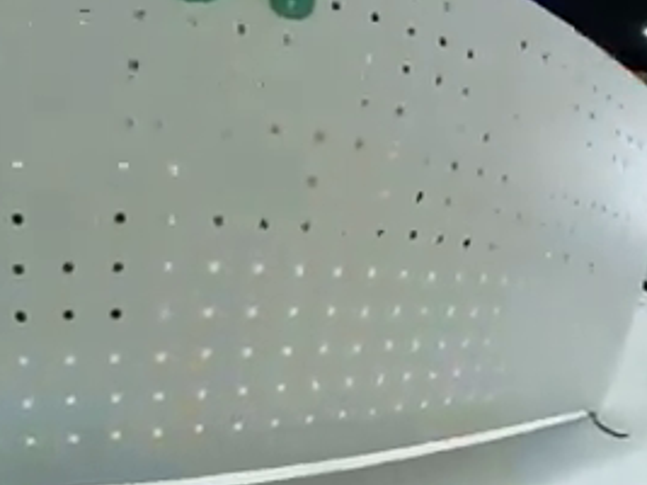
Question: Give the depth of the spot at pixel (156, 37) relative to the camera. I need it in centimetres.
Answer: 22.8 cm.

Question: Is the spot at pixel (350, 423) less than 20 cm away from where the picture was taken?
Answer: No.

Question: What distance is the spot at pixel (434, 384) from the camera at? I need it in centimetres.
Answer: 37.9 cm.

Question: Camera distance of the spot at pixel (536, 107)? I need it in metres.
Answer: 0.360 m.

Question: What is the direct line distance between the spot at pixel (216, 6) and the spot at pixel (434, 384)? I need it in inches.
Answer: 11.8 in.

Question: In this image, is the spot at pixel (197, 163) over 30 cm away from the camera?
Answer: No.

